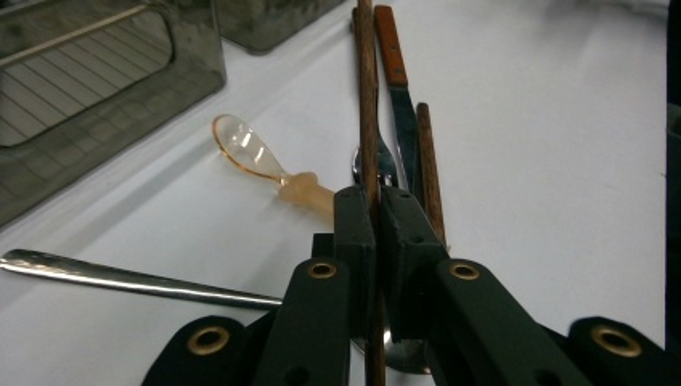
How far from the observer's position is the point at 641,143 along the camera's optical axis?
237 millimetres

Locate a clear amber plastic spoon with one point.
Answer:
(249, 153)

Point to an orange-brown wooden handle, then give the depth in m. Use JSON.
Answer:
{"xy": [392, 63], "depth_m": 0.239}

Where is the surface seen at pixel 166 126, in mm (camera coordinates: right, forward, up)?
(-97, 193, 37)

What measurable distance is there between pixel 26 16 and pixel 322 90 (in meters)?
0.145

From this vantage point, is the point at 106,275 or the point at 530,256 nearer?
the point at 106,275

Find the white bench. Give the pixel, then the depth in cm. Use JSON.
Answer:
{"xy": [562, 161], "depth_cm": 21.7}

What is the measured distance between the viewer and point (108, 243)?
5.93 inches

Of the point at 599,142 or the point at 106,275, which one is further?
the point at 599,142

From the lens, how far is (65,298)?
5.34 inches

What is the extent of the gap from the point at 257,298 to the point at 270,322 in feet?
0.269

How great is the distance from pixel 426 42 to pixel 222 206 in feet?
0.688

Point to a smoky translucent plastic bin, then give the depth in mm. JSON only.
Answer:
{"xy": [97, 97], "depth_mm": 150}

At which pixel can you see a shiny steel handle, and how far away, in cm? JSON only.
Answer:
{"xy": [119, 277], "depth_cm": 14.2}

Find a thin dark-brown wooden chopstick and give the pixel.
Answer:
[368, 97]

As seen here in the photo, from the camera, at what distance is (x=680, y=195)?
21.2 cm

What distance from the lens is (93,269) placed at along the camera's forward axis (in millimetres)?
143

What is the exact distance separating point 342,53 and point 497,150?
0.127m

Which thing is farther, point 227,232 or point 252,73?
point 252,73

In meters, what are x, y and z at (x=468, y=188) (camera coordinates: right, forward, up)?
(0.071, 0.194, 0.002)

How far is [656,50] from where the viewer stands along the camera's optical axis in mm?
318

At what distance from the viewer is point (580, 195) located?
20.2 cm

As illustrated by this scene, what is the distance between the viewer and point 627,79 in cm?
28.3
